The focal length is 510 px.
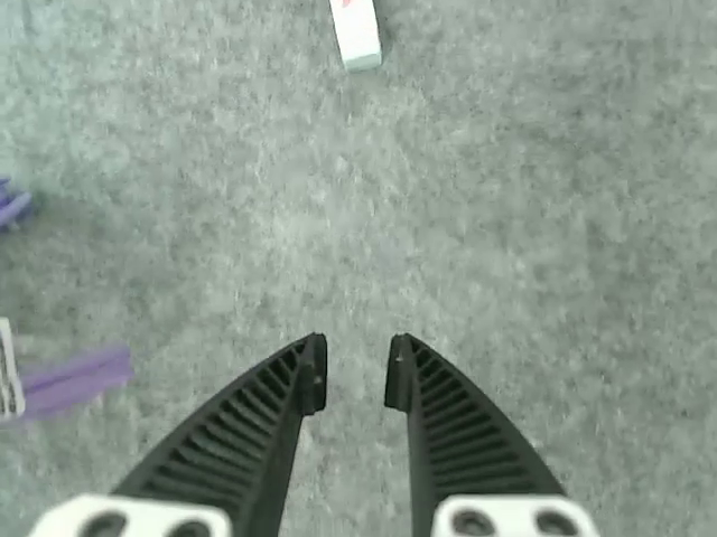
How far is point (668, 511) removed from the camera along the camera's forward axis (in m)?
0.21

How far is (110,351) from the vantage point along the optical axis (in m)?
0.23

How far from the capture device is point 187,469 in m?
0.09

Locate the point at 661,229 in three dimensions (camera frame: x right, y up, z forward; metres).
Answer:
(0.128, 0.014, 0.212)

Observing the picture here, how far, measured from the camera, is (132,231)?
0.757ft

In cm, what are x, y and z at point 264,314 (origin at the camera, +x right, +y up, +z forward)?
(-3.9, -2.3, 22.6)

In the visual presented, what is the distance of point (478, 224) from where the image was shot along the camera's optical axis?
0.22 meters

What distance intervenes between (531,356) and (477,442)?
0.13 metres

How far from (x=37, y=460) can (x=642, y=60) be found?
0.32 m

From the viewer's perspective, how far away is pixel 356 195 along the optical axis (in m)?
0.22

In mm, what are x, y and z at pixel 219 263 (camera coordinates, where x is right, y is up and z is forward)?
(-60, 0, 227)

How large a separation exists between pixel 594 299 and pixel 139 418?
0.21 meters

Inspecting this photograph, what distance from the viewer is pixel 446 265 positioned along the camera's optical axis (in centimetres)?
21.9

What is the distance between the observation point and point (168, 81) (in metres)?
0.23

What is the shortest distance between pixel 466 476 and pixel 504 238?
0.15m

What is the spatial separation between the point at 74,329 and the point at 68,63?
0.12 m

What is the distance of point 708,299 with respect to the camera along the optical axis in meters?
0.21

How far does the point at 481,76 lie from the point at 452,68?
0.01 m
